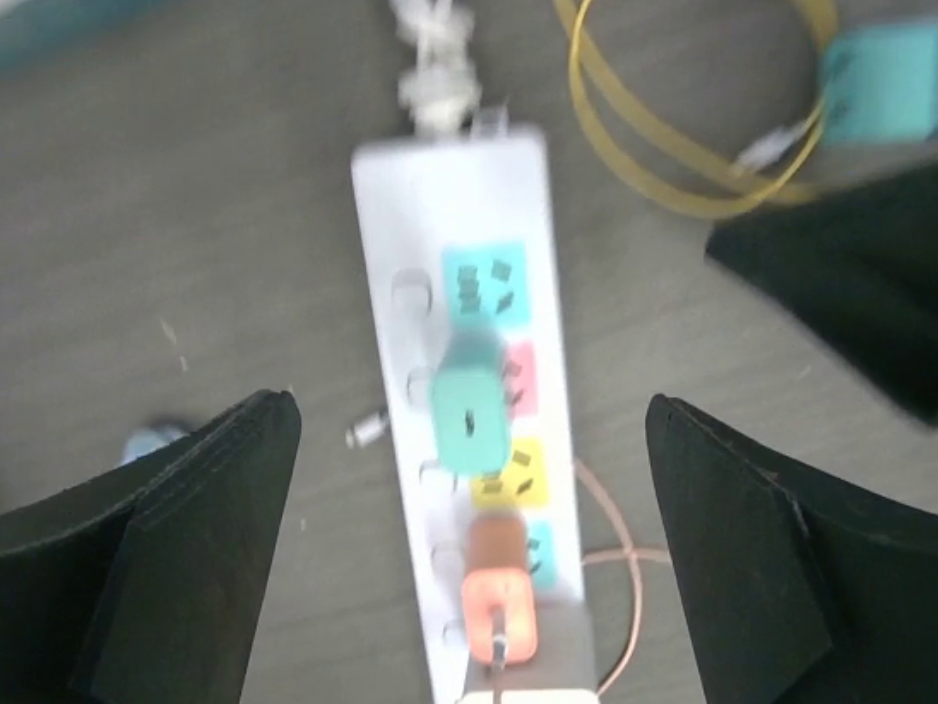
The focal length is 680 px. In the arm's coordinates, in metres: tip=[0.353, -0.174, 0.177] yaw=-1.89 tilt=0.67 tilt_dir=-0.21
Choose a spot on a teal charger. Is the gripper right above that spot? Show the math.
Teal charger: at (468, 386)
Where the gripper would land: (503, 302)
Error right in the picture ~ -0.011 m
Error up in the picture ~ -0.025 m
Picture right, in the arm's axes = (cos(yaw), sin(yaw)) = (cos(-1.89), sin(-1.89)) = (-0.314, -0.949)
Picture up, in the arm's axes = (-sin(yaw), cos(yaw)) = (0.949, -0.314)
Move = error right * picture right + error up * picture up = -0.011 * (-0.314, -0.949) + (-0.025) * (0.949, -0.314) = (-0.020, 0.018) m
New position = tip + move = (0.353, -0.174) + (-0.020, 0.018) = (0.333, -0.156) m
Length of the move = sqrt((-0.020)**2 + 0.018**2) = 0.027 m
Lined up (within 0.02 m)? 0.027 >= 0.02, so no
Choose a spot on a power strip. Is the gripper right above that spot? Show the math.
Power strip: at (456, 211)
Where the gripper would land: (503, 302)
Error right in the picture ~ -0.020 m
Error up in the picture ~ 0.037 m
Picture right, in the arm's axes = (cos(yaw), sin(yaw)) = (cos(-1.89), sin(-1.89)) = (-0.314, -0.949)
Picture up, in the arm's axes = (-sin(yaw), cos(yaw)) = (0.949, -0.314)
Move = error right * picture right + error up * picture up = -0.020 * (-0.314, -0.949) + 0.037 * (0.949, -0.314) = (0.041, 0.007) m
New position = tip + move = (0.353, -0.174) + (0.041, 0.007) = (0.394, -0.167) m
Length of the move = sqrt(0.041**2 + 0.007**2) = 0.042 m
Lined up (within 0.02 m)? 0.042 >= 0.02, so no
